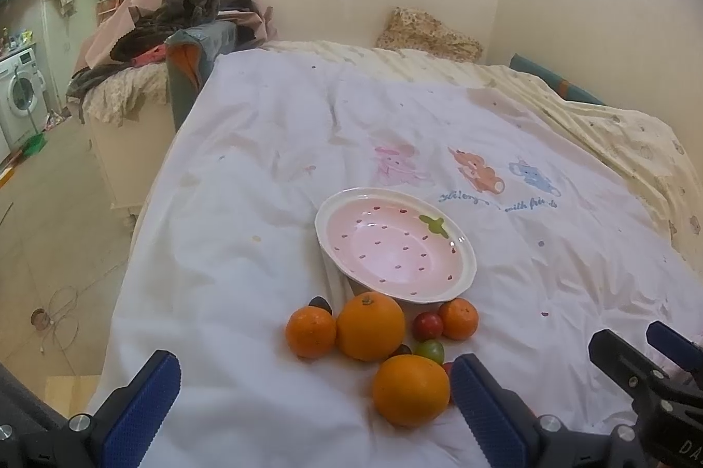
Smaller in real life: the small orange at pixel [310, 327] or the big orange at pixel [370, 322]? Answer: small orange
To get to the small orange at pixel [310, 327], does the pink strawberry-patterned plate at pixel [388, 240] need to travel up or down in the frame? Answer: down
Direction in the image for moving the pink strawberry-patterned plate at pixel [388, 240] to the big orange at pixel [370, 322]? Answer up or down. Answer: down
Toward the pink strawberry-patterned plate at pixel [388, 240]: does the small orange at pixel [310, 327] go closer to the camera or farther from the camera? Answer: farther
